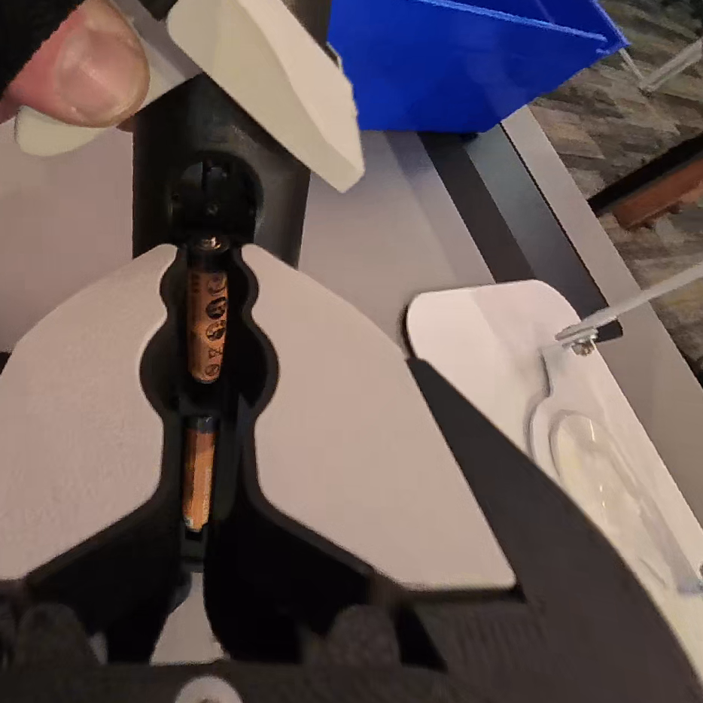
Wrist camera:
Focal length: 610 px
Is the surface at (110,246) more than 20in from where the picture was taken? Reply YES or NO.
NO
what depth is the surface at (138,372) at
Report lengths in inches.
Around 3.4in.
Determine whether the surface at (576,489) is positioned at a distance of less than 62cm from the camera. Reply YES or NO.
YES
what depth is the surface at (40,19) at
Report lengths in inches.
Close to 3.3in.
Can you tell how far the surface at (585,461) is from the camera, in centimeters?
It's 36.3cm away.
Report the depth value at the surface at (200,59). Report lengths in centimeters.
Close to 9.8cm.
